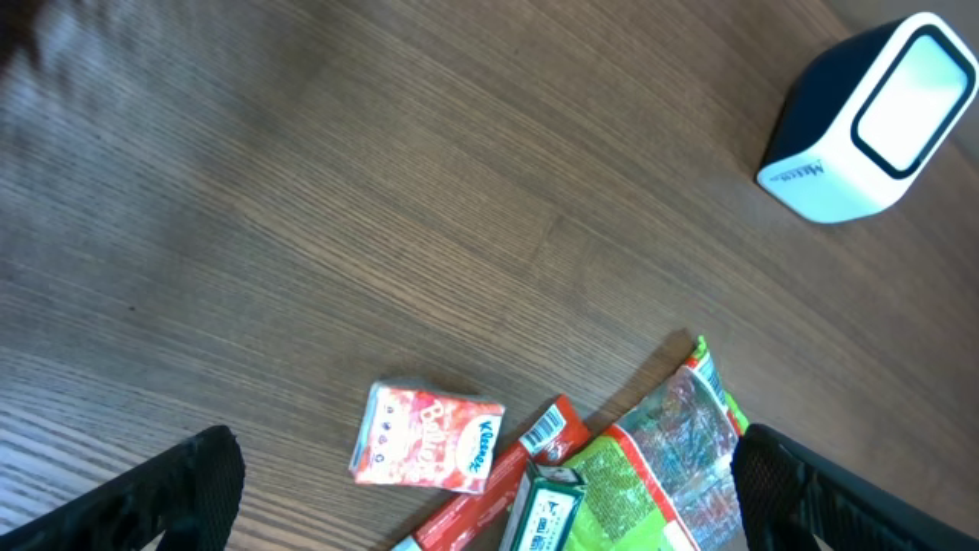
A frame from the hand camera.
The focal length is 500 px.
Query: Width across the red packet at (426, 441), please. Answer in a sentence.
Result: I'd put it at 2.0 inches.
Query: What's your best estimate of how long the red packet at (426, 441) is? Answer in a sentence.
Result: I'd say 2.8 inches.
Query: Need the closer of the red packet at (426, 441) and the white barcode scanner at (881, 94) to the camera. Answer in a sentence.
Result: The red packet sits closer.
